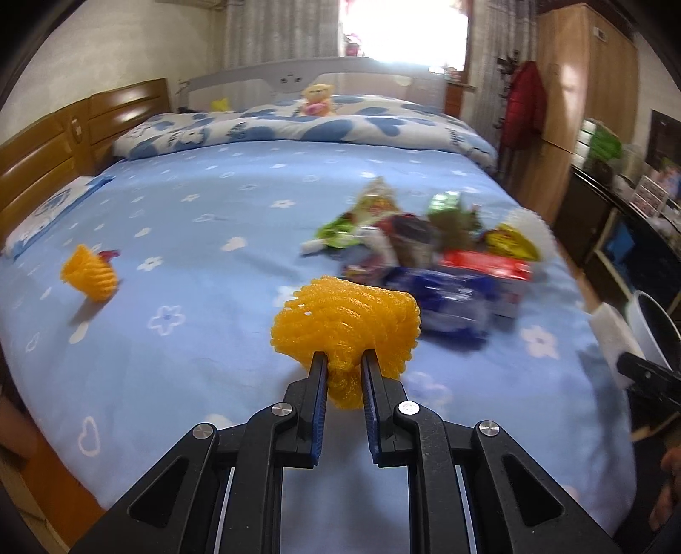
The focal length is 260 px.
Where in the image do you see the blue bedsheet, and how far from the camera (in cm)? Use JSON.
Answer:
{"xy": [213, 205], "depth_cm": 41.2}

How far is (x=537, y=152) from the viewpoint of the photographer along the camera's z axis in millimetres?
1379

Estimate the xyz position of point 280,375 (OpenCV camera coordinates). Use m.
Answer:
(-0.041, 0.053, 0.163)

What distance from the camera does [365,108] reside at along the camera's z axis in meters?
0.969

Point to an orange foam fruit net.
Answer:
[345, 315]

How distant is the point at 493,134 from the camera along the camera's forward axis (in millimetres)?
1627

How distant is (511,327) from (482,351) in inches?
1.62

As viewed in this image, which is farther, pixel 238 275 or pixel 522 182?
pixel 522 182

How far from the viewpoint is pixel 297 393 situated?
0.084 metres

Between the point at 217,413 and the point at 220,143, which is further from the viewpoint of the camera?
the point at 220,143

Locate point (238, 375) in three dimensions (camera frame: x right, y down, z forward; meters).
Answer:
(-0.072, 0.055, 0.162)

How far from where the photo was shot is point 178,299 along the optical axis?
0.729 ft

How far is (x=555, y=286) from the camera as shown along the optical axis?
0.228 m

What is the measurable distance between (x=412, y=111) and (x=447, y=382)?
4.005 ft

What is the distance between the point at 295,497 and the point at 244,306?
15.9 cm

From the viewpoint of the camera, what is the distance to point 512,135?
1.329 m

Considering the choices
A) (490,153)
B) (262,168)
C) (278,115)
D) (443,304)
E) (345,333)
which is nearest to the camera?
(345,333)

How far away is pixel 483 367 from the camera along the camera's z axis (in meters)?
0.159
